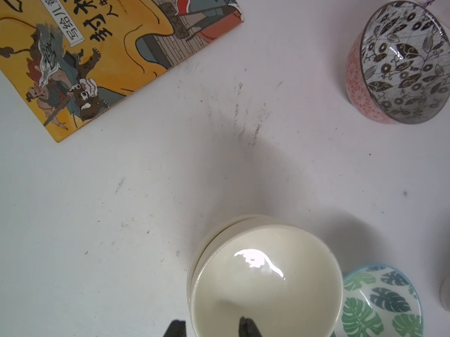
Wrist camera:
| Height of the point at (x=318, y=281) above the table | 84 millimetres |
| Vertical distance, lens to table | 243 millimetres |
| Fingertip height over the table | 149 millimetres |
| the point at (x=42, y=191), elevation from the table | 0 millimetres |
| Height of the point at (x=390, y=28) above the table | 35 millimetres |
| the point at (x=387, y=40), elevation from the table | 26 millimetres |
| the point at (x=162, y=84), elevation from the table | 0 millimetres |
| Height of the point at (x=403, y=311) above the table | 41 millimetres |
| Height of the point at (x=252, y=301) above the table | 37 millimetres |
